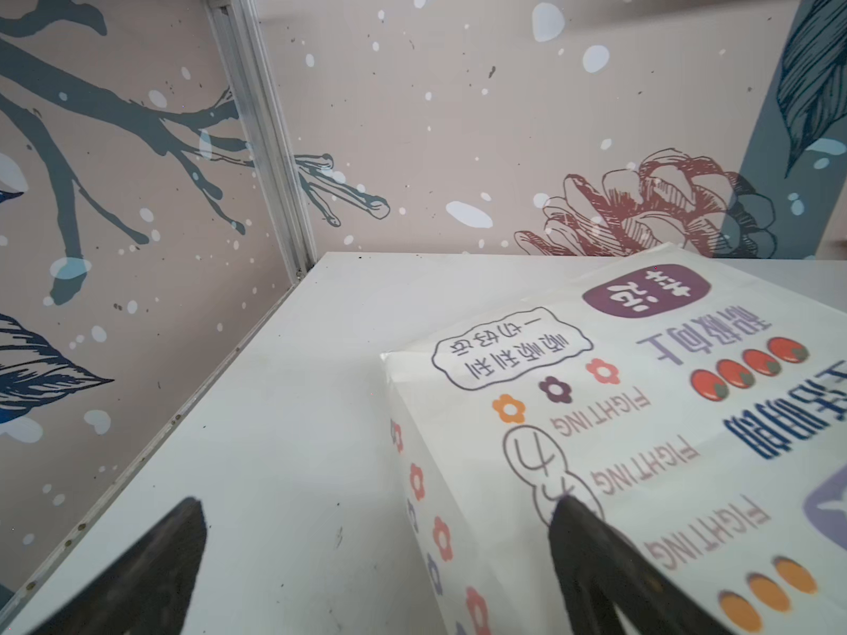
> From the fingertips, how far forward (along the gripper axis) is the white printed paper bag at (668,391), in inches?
~2.3 inches
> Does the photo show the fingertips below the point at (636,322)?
yes
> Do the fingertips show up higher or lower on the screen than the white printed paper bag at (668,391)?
lower
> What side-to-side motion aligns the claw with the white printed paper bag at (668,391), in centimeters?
12.4 centimeters right
